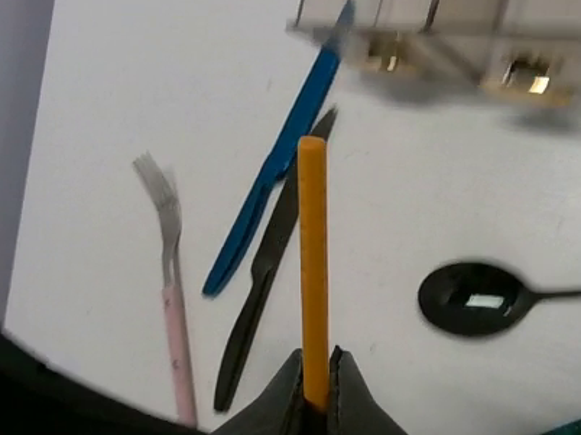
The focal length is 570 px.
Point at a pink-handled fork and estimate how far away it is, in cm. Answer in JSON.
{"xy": [162, 192], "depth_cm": 43.6}
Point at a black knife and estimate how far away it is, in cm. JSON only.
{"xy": [281, 227], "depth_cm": 36.5}
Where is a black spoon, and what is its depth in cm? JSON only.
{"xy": [470, 299], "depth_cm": 27.2}
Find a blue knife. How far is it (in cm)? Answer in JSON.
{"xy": [320, 80], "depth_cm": 34.8}
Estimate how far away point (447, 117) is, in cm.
30.1
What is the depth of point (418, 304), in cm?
28.6
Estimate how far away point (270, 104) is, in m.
0.375
